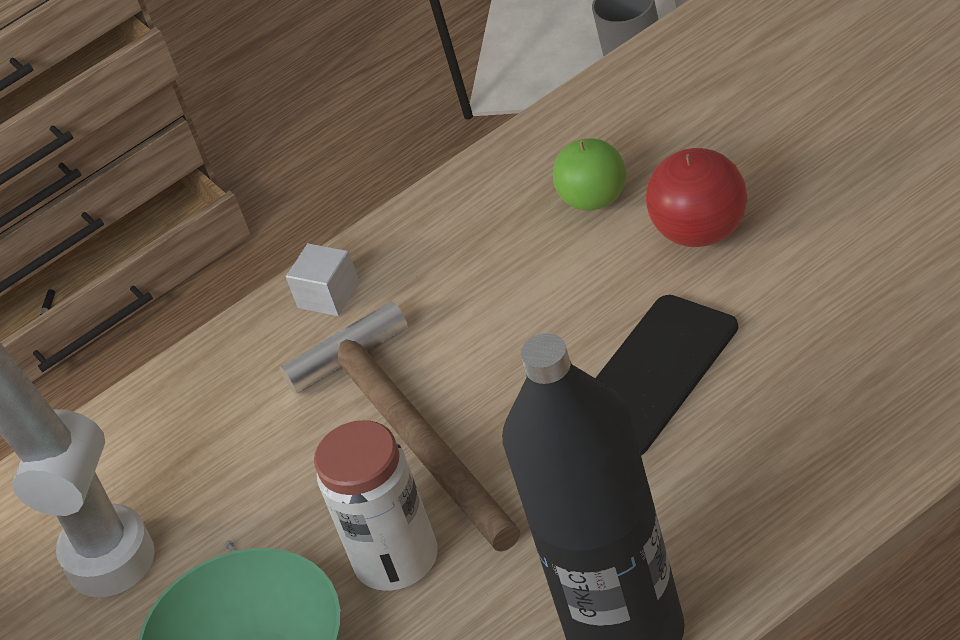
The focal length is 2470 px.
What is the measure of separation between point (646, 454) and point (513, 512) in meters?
0.11

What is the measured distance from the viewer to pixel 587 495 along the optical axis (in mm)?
1648

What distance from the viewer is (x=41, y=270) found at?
3295 millimetres

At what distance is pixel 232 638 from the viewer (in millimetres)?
1897

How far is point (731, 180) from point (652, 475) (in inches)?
10.70

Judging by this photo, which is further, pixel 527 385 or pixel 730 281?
pixel 730 281

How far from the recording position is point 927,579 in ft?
8.75

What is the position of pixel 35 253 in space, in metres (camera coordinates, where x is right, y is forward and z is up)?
(-0.567, 3.156, 0.085)

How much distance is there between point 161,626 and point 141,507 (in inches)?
6.34

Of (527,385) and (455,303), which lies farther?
(455,303)

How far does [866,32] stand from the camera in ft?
7.29

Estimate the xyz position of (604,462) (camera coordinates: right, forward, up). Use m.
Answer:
(0.082, 1.635, -0.094)

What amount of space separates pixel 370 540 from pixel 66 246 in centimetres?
138.3

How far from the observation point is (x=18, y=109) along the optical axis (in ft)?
10.25

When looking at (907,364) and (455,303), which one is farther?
(455,303)

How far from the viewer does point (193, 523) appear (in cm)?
199.3

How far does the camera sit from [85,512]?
1906 millimetres
